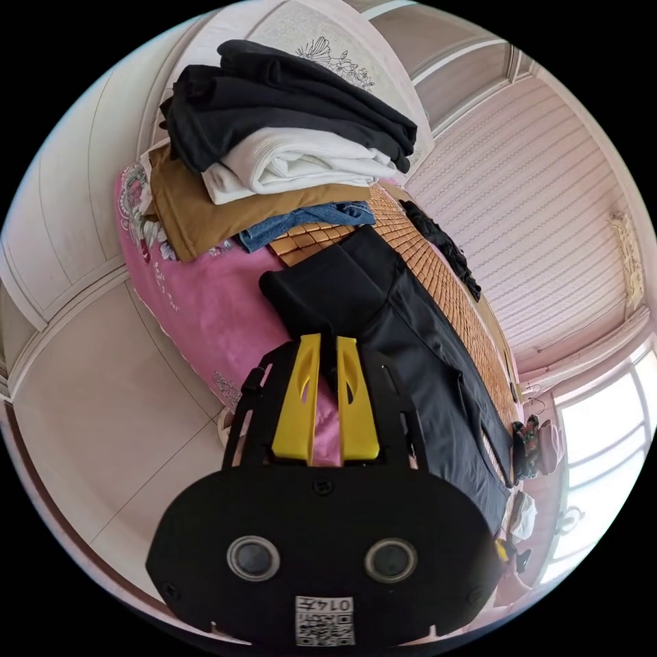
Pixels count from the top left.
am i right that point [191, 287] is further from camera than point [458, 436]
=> no
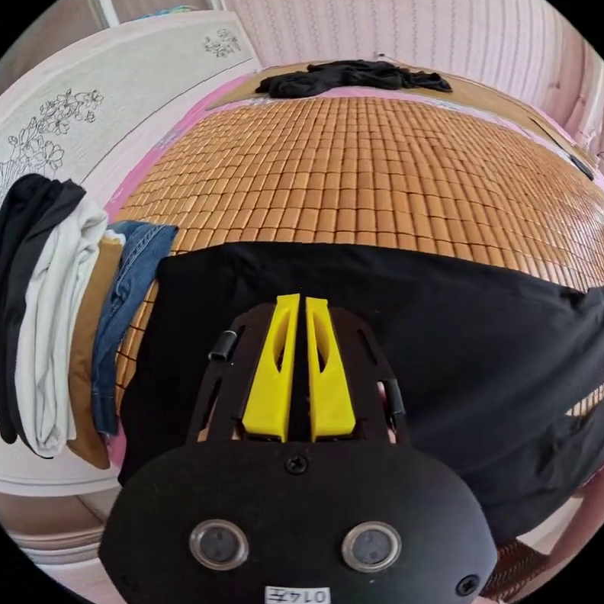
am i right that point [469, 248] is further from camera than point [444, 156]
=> no
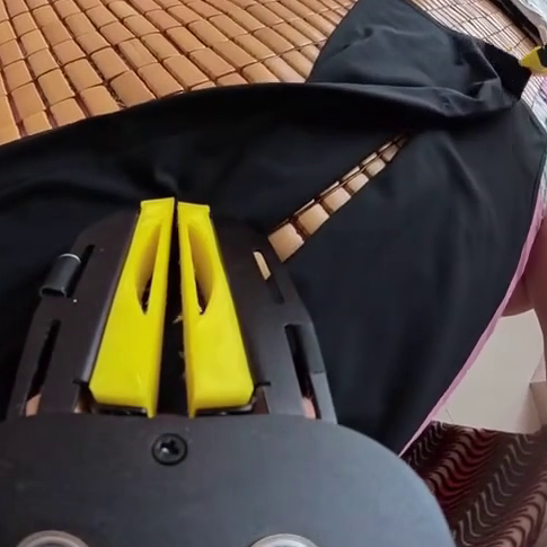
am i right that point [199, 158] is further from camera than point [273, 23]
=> no
